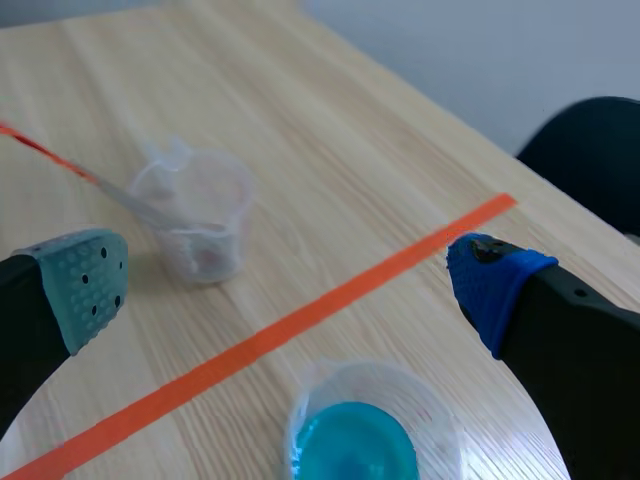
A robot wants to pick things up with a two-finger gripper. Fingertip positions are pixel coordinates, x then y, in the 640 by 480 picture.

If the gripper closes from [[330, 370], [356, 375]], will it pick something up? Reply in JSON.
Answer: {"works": false, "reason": "too_narrow"}

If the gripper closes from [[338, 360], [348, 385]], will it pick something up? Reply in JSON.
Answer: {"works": true}

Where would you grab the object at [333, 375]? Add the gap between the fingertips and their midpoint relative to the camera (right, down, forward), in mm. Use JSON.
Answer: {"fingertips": [[340, 354], [352, 391]], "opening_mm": 31, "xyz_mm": [16, 107, 311]}

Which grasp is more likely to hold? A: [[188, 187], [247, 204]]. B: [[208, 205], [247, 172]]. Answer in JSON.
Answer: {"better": "B", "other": "too_narrow"}

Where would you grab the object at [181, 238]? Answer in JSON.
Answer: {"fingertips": [[146, 269], [192, 224]]}

